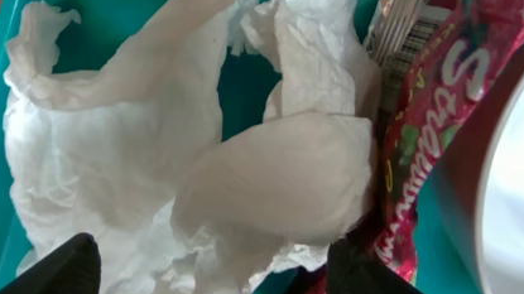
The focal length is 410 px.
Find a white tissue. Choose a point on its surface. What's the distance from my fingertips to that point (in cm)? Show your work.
Where the fingertips would meet: at (210, 255), depth ~ 9.5 cm
White tissue: at (206, 211), depth ~ 11.0 cm
Forward = object depth - fingertip depth = 11.0 - 9.5 = 1.5 cm
Right of the fingertips ~ -0.1 cm
Down from the fingertips ~ -0.7 cm
Straight-line distance = sqrt(forward**2 + right**2 + down**2) = sqrt(1.5**2 + (-0.1)**2 + (-0.7)**2) = 1.7 cm
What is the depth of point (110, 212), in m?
0.121
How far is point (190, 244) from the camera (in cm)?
11.2
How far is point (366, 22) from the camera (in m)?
0.127
